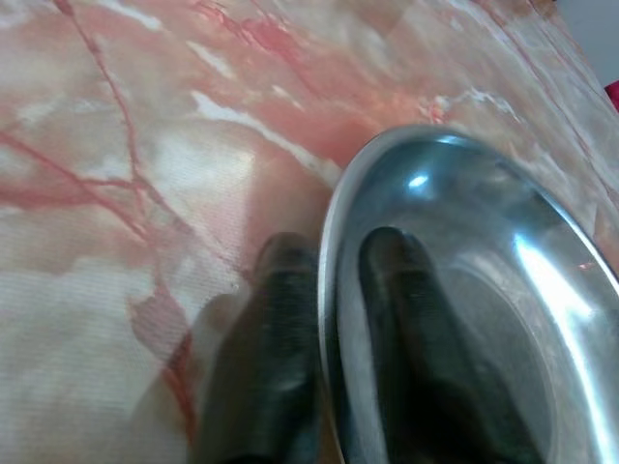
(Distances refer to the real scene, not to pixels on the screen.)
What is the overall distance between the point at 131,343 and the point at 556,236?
0.612 ft

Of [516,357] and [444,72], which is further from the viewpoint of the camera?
[444,72]

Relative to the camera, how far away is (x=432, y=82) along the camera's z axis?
10.49 inches

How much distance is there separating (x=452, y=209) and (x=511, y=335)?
0.199 ft

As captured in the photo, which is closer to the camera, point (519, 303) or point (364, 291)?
point (364, 291)

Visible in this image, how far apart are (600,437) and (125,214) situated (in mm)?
205

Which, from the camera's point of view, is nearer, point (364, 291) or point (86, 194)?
point (364, 291)

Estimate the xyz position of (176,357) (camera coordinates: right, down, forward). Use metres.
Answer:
(-0.035, 0.033, 0.101)

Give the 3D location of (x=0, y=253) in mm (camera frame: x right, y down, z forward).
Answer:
(-75, 5, 94)

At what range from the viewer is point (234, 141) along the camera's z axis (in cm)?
15.0

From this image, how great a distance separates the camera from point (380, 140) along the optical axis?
0.139m

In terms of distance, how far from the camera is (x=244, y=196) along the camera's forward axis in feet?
0.458

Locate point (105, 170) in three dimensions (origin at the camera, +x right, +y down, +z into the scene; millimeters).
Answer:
(-63, -18, 119)

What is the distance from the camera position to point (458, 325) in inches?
2.60

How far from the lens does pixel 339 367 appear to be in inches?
3.00

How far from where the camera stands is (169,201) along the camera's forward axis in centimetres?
12.4

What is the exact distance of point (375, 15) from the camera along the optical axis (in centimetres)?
27.3

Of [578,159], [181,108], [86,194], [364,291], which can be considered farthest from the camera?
[578,159]

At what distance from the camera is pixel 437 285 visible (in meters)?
0.077

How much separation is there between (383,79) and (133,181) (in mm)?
167

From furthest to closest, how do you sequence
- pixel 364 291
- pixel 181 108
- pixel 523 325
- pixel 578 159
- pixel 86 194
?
1. pixel 578 159
2. pixel 523 325
3. pixel 181 108
4. pixel 86 194
5. pixel 364 291

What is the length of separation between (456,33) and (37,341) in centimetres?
37.6

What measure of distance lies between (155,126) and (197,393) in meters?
0.090
